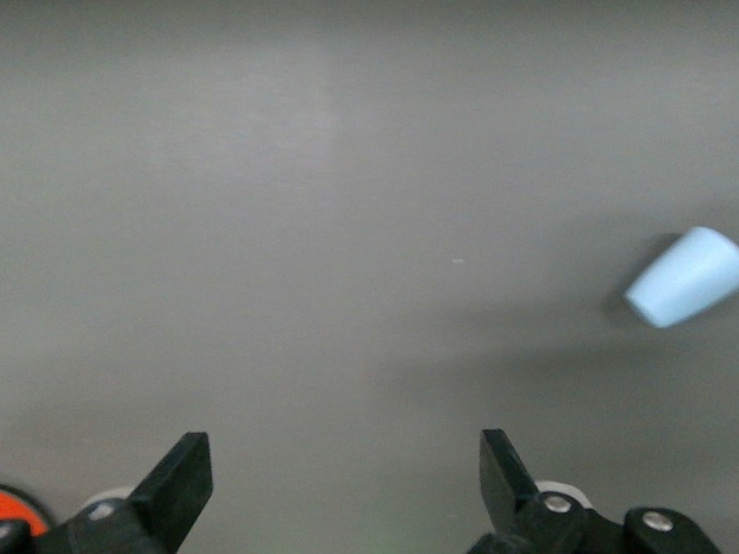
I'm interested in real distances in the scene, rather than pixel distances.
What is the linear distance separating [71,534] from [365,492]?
0.573m

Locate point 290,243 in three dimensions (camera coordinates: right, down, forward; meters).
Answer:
(-0.094, -0.041, 0.558)

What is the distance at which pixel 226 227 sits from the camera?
21.91 inches

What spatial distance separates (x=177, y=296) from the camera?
57.5 cm

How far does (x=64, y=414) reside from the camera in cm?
61.1

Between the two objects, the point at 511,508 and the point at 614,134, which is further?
the point at 614,134

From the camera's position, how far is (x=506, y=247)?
55.1 centimetres

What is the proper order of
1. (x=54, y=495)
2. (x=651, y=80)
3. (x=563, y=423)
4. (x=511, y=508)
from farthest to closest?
(x=54, y=495) → (x=563, y=423) → (x=651, y=80) → (x=511, y=508)

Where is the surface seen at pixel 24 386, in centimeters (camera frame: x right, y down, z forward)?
(-45.4, 14.5, 60.6)

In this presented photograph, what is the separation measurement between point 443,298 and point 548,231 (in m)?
0.148

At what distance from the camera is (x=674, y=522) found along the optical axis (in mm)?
92

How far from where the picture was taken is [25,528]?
0.102 m

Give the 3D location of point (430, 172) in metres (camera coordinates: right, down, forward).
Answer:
(0.071, -0.121, 0.538)

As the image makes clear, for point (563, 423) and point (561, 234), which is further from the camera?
point (563, 423)

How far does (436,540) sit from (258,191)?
0.522 metres

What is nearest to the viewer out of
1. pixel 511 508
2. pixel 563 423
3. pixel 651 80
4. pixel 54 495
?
pixel 511 508

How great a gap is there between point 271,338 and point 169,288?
0.461 ft

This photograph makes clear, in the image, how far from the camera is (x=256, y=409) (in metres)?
0.600

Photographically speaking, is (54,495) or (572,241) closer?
(572,241)

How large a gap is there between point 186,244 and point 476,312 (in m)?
0.364

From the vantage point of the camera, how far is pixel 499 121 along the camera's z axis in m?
0.525

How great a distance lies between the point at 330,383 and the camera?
0.589 m

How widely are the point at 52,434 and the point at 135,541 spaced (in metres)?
0.671
